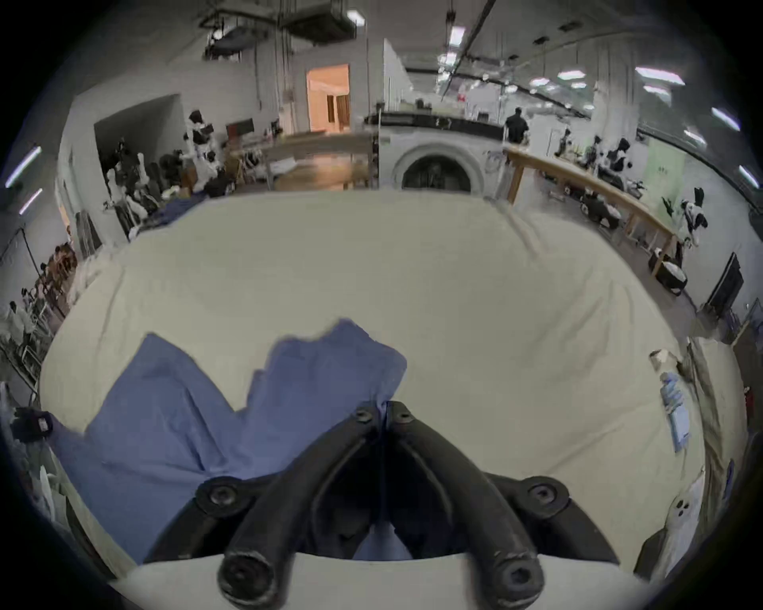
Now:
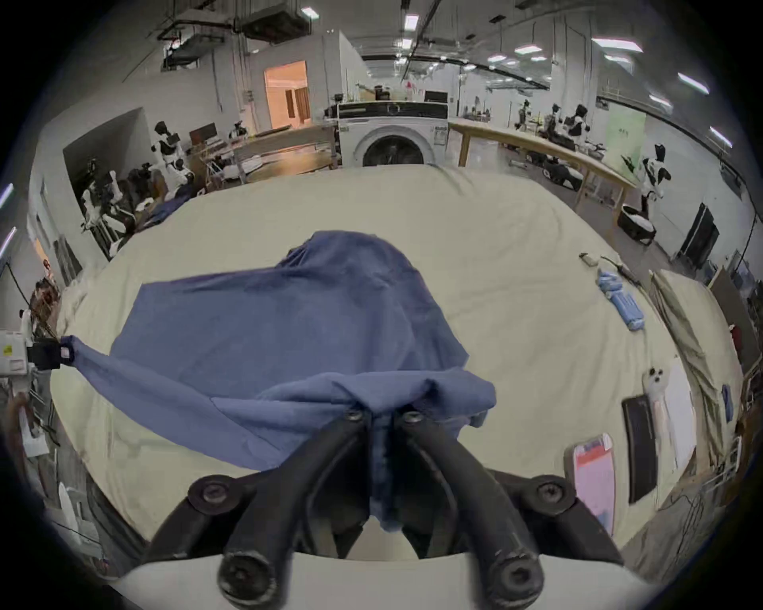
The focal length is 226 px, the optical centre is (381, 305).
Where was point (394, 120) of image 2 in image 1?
[441, 137]
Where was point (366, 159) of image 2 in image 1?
[406, 176]
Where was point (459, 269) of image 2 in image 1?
[534, 395]
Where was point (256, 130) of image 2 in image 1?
[294, 131]
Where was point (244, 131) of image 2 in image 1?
[281, 131]
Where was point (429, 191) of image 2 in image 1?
[489, 239]
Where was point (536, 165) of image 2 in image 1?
[574, 198]
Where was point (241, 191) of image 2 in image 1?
[257, 200]
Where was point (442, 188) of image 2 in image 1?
[504, 236]
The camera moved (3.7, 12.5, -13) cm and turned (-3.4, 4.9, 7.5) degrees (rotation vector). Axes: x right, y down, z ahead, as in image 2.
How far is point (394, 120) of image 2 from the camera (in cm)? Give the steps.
In image 1: (441, 137)
Lens distortion: too large to triangulate
Estimated depth ≈ 91.3 cm
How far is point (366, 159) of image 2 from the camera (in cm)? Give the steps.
In image 1: (406, 176)
Lens distortion: too large to triangulate
Estimated depth ≈ 111.3 cm
